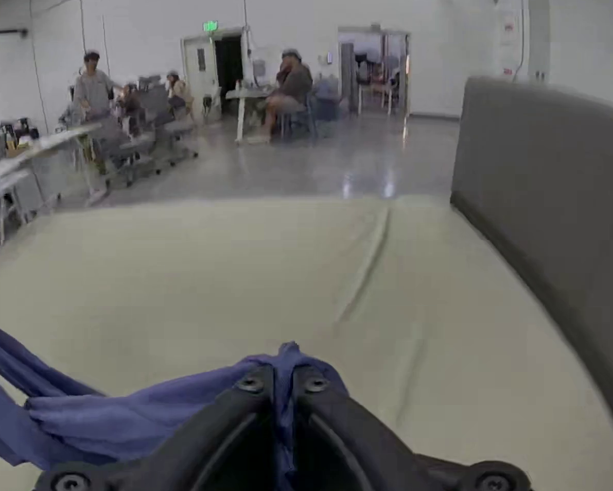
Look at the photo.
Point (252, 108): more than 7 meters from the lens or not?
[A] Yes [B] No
B
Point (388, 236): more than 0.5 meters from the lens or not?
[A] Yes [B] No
A
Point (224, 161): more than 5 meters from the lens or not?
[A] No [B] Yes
A
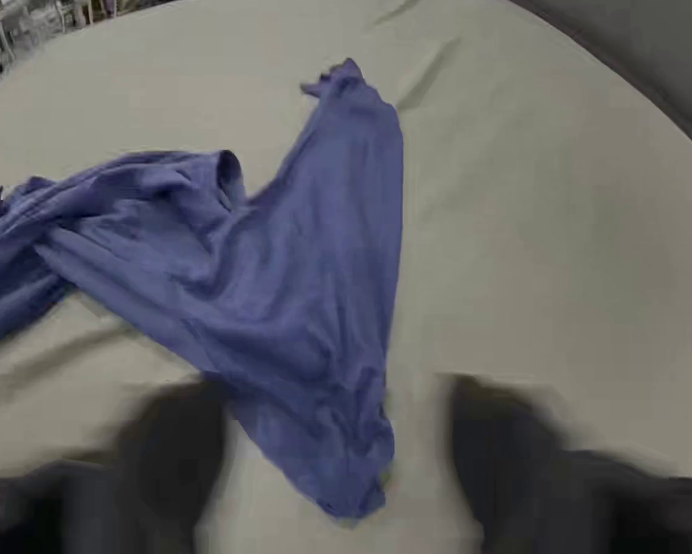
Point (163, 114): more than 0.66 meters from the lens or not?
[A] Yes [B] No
B
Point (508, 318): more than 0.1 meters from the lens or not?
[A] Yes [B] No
A
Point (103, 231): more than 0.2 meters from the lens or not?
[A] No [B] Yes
B
